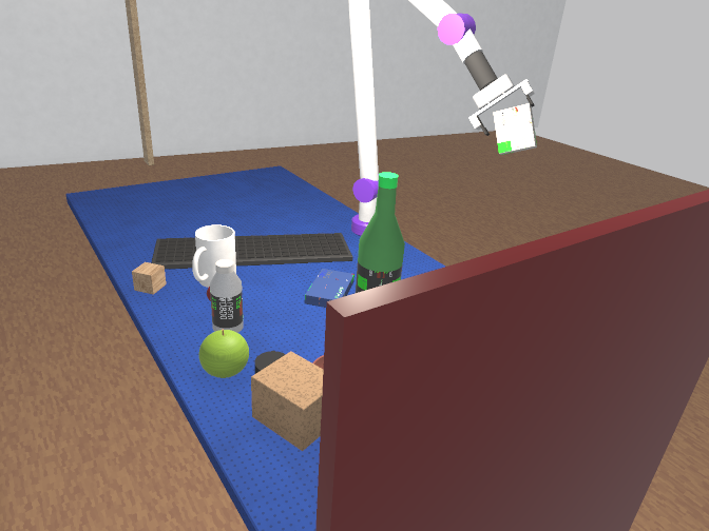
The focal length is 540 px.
Between the point at (305,380) and the keyboard at (260,250), the one that lies farther from the camera is the keyboard at (260,250).
The camera sees the box at (515,129) at a depth of 107.3 centimetres.
The distance between the lens and the bottle at (226,297) is 90.9 centimetres.
The estimated depth of the point at (24,511) from the camera is 141.0 centimetres.
The point at (193,423) sits 76.7 centimetres from the camera.
